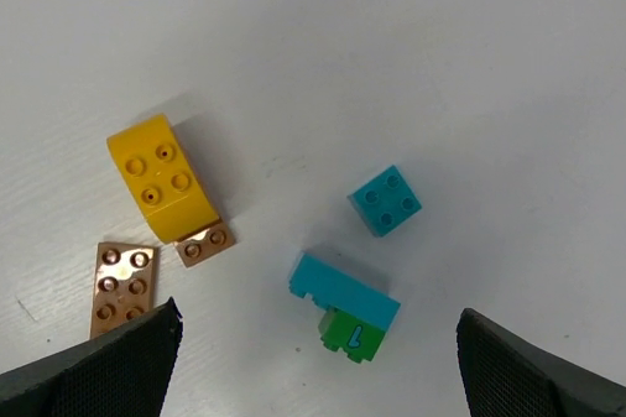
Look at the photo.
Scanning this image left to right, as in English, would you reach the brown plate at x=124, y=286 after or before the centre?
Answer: before
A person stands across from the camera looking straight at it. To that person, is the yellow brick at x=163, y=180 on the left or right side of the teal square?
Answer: right
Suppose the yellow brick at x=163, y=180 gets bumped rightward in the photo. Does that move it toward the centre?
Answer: yes
